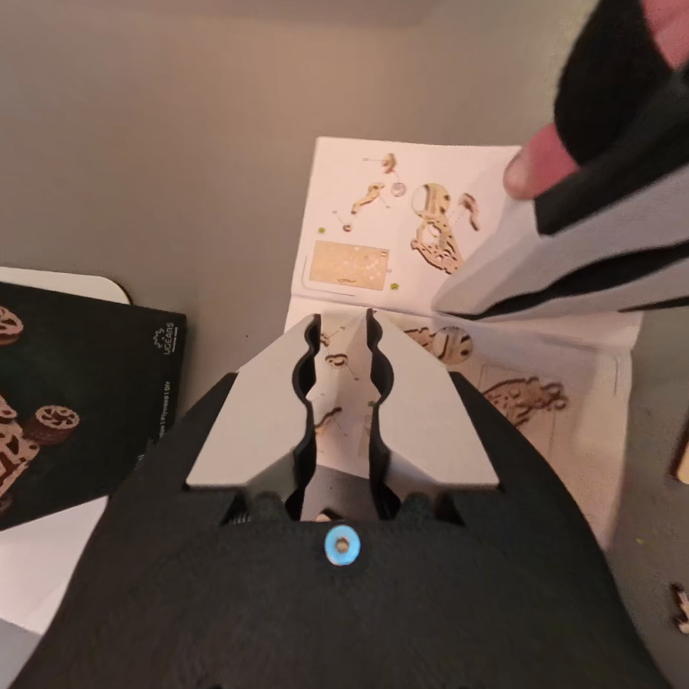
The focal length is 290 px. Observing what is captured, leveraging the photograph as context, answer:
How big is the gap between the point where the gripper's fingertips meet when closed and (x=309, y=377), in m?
0.055

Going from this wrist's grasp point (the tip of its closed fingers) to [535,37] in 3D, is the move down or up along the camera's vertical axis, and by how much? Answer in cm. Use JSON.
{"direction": "up", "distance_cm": 13.6}

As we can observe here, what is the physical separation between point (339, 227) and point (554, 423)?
5.70 inches

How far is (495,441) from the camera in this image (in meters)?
0.072

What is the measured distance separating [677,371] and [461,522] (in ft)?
0.472

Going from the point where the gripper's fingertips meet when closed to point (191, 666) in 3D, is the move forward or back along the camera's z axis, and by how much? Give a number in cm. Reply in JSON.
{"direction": "back", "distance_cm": 11.4}

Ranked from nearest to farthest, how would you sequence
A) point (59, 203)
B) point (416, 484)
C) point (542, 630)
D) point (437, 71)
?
point (542, 630)
point (416, 484)
point (437, 71)
point (59, 203)

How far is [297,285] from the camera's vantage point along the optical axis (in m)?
0.162

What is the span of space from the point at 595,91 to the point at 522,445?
87mm

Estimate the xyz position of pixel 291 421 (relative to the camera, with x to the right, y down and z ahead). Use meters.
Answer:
(-0.014, 0.020, 0.077)

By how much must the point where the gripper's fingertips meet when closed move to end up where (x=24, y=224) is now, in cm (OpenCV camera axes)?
(-22.1, -6.7, 4.8)

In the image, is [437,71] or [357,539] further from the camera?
[437,71]

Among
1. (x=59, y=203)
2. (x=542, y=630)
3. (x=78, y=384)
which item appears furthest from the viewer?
(x=59, y=203)

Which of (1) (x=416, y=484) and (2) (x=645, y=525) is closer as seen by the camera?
(1) (x=416, y=484)

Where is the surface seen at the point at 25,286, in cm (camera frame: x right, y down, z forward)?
(-11.7, -2.1, 10.6)

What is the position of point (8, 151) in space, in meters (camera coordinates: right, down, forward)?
(-0.237, -0.136, 0.204)

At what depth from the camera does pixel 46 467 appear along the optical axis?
117 millimetres

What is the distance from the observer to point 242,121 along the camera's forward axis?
17.1 cm

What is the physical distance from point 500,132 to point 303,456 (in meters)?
0.176

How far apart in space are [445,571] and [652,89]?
98mm

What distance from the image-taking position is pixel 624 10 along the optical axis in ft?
0.206

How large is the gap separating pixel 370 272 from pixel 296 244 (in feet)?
0.147

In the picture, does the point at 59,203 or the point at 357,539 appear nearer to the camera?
the point at 357,539

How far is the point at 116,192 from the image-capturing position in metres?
0.186

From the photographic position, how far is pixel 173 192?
0.585ft

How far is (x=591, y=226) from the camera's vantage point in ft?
0.244

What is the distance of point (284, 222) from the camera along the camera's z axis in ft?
0.539
